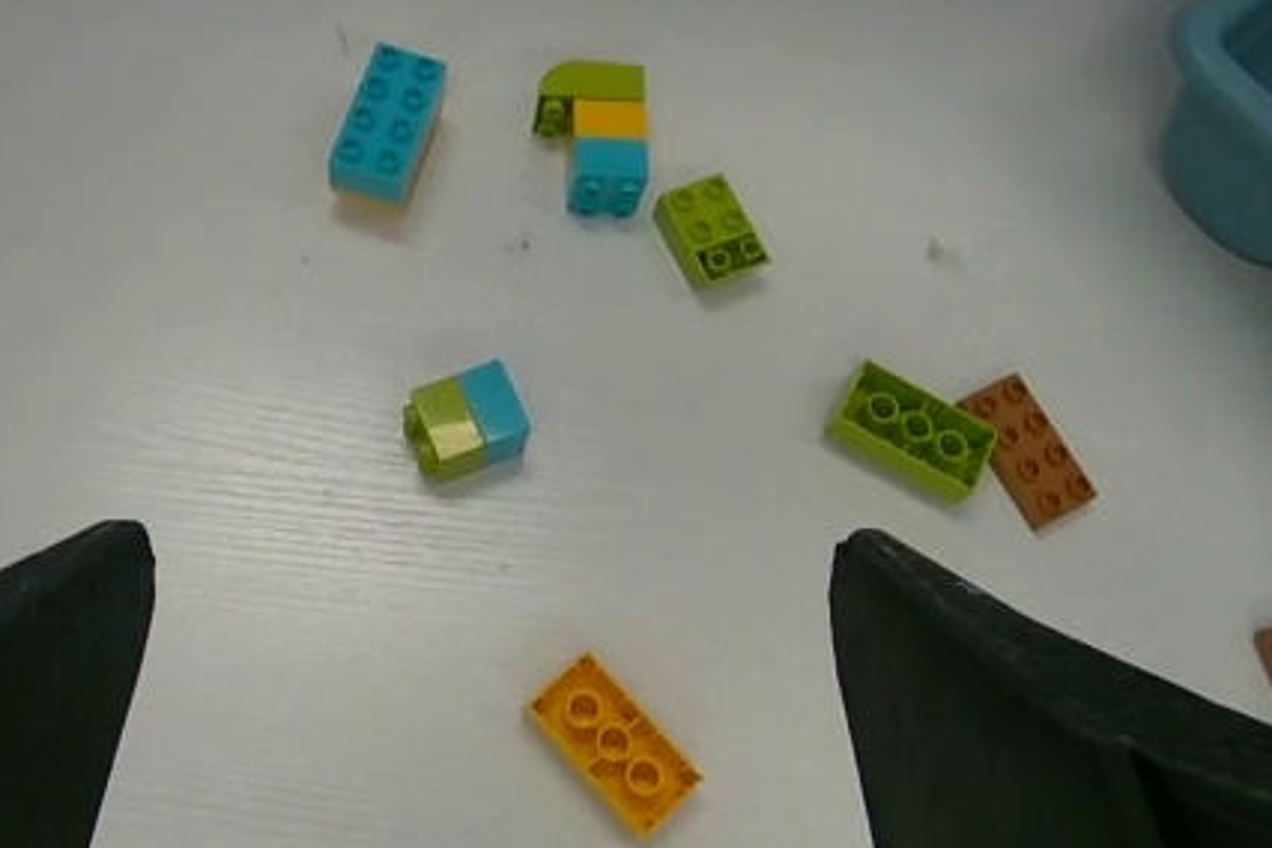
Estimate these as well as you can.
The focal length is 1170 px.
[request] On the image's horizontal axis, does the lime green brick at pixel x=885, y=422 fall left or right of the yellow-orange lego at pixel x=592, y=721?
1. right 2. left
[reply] 1
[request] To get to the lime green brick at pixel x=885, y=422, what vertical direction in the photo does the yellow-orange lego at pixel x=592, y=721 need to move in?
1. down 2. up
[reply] 2
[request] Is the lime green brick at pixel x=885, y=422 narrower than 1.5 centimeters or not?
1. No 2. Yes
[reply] 1
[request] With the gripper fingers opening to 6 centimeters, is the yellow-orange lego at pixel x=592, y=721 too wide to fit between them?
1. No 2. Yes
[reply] 1
